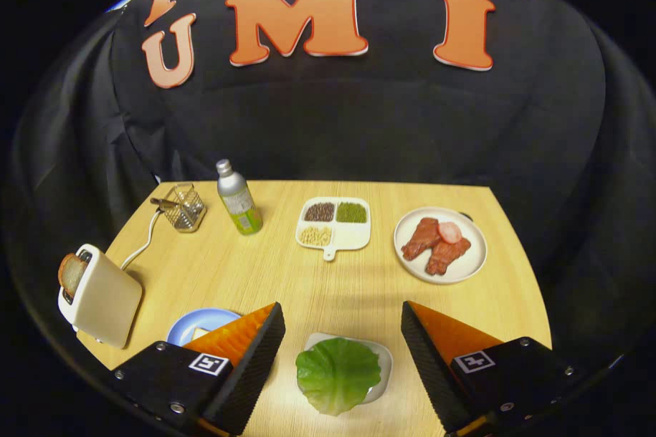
The horizontal direction the blue plate @ <198, 323> must move in the image to reach the white plate @ <474, 259> is right.
The white divided dish @ <358, 236> lies, in relation to the white plate @ <474, 259>, on the left side of it in the image.
toward the white divided dish @ <358, 236>, the camera-relative depth direction for the small white tray @ <384, 364>: farther
